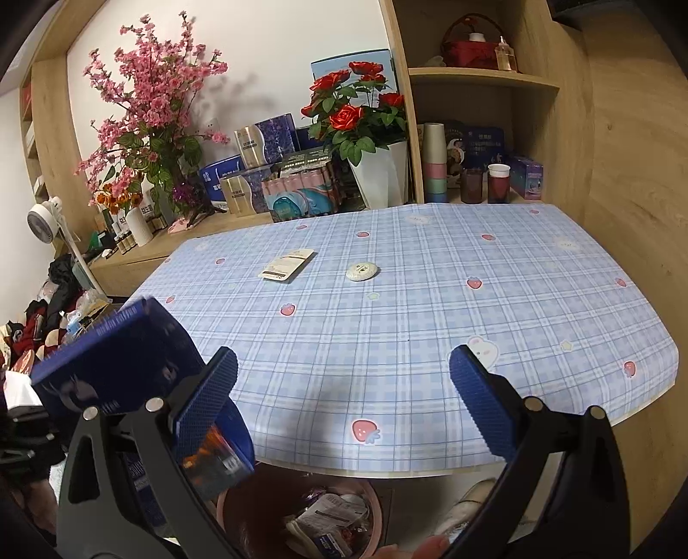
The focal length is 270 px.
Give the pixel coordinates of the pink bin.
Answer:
(301, 512)

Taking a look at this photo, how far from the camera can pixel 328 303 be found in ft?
1.35

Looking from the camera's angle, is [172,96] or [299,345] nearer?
[299,345]

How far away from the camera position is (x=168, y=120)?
29.94 inches

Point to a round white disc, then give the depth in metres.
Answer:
(362, 271), 0.442 metres

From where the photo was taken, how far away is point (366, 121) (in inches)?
21.53

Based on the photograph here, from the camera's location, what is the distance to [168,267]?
26.15 inches

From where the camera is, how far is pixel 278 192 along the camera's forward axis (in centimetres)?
71.4

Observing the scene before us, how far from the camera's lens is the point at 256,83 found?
0.82 meters

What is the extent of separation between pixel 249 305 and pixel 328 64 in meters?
0.81

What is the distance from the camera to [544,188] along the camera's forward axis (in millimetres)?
609

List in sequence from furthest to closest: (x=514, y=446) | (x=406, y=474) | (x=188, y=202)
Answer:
(x=188, y=202), (x=406, y=474), (x=514, y=446)

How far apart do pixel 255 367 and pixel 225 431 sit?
0.666 feet

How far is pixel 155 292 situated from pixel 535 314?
2.620 ft

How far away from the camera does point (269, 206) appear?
0.75 meters

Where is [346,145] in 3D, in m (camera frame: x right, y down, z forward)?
(0.004, -0.303, 0.566)

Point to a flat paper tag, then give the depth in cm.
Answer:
(287, 265), 50.0 cm

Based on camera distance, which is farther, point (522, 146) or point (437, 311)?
point (522, 146)

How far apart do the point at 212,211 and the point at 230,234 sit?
1.564 ft

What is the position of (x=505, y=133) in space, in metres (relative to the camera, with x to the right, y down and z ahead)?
(0.592, -0.520, 0.739)
